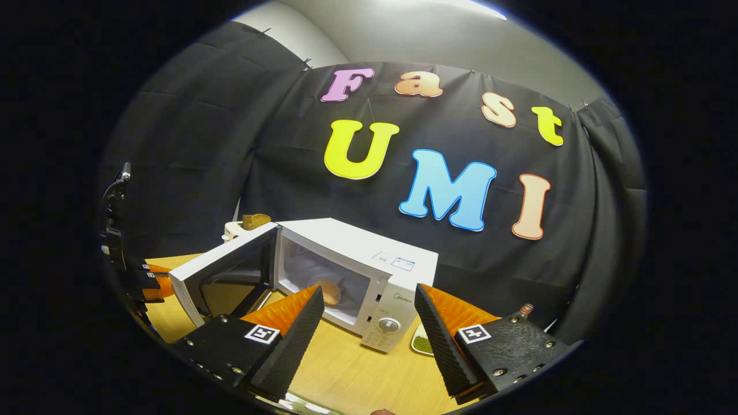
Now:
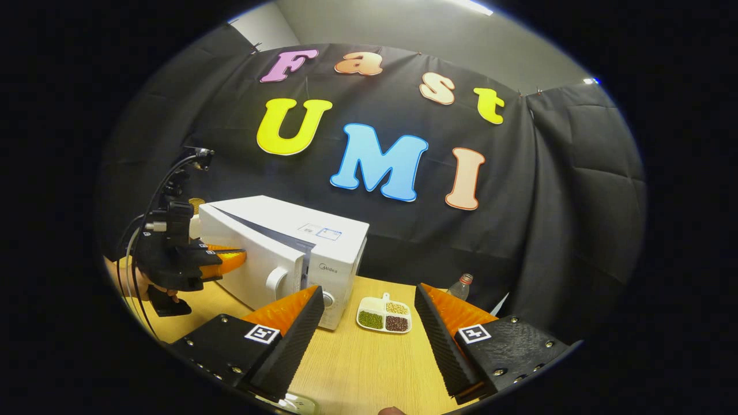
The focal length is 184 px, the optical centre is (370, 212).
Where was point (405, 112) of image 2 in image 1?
[471, 137]
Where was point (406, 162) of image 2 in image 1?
[475, 191]
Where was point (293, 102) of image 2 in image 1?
[358, 125]
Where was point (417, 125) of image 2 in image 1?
[483, 151]
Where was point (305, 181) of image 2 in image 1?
[374, 207]
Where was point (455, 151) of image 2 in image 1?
[522, 178]
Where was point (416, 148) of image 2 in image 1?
[485, 176]
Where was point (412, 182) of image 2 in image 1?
[481, 211]
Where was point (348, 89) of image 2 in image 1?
[412, 112]
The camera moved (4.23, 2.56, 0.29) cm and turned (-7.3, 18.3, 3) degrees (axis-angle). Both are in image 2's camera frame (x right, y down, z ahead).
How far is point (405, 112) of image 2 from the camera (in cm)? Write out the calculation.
Same point in image 1: (471, 137)
Lens distortion: too large to triangulate
Depth by eye ≈ 67.1 cm
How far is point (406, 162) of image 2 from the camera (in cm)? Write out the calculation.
Same point in image 1: (475, 191)
Lens distortion: too large to triangulate
Depth by eye ≈ 69.1 cm
